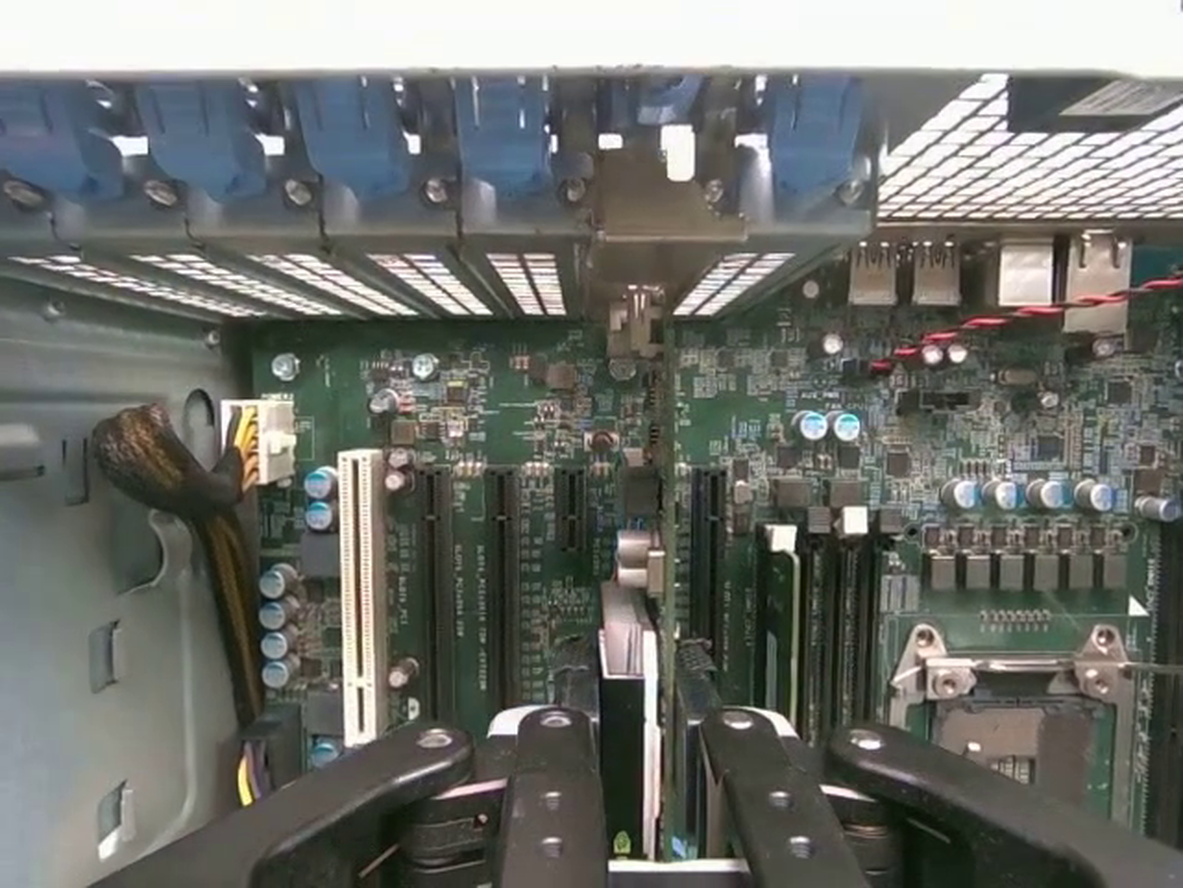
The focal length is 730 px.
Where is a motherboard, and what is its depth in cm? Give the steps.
Position in the image: (917, 517)
Opposite edges: (258, 507), (1161, 561)
Span in pixels = √((1161 - 258)² + (561 - 507)²) = 905 px
Physical span ≈ 27.6 cm
Distance from the camera = focal length × physical span / span in pixels = 730 × 27.6 / 905 = 22.3 cm
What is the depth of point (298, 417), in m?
0.217
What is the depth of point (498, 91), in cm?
9.1
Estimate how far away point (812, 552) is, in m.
0.214
